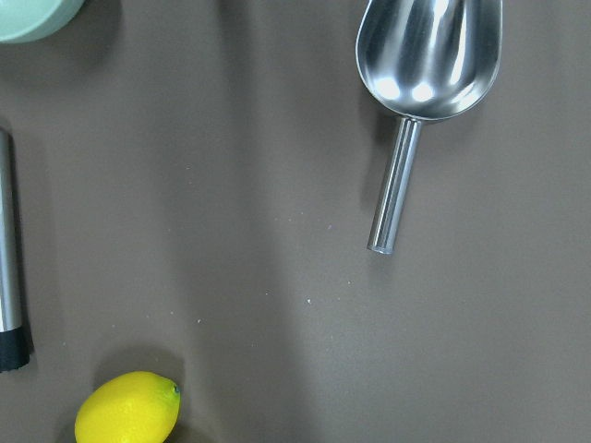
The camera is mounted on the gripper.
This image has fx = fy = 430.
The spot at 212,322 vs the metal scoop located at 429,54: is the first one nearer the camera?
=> No
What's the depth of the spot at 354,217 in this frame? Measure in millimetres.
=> Looks like 356 mm.
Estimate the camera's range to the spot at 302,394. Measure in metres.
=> Estimated at 0.378 m.
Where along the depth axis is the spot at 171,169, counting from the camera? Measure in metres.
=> I'd estimate 0.361 m.
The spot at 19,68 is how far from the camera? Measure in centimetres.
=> Roughly 35.9 cm.
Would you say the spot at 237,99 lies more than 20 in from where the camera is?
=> No
